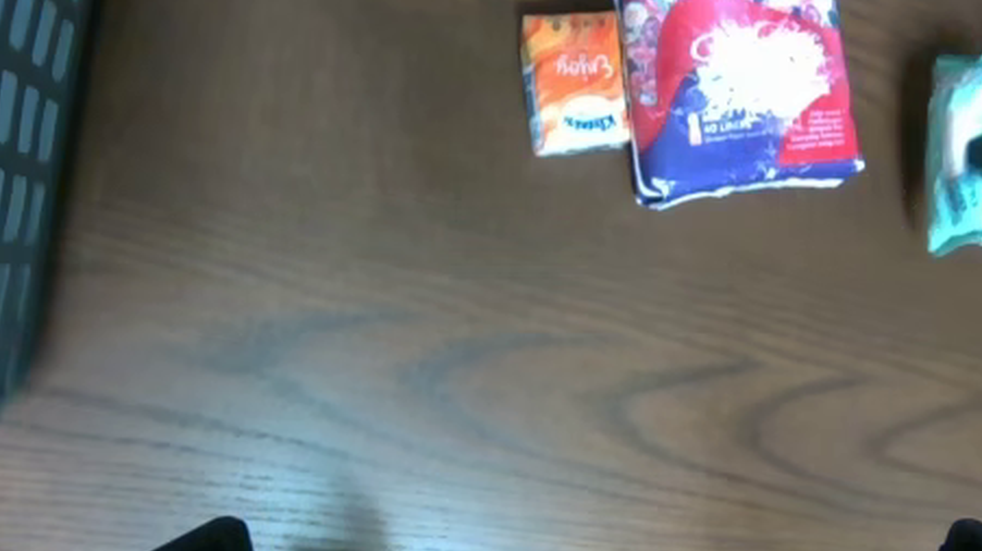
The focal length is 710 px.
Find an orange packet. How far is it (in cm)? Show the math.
Pixel: (571, 46)
Edges: (566, 16), (582, 150)
Size in the image = sqrt((582 - 566)**2 + (150 - 16)**2) = 135 px
Actual size ~ 7.4 cm
Distance from the camera = focal length * actual size / size in the image = 710 * 7.4 / 135 = 38.9 cm
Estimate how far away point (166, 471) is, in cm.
37.2
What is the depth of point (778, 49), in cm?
39.1
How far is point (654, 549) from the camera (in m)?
0.44
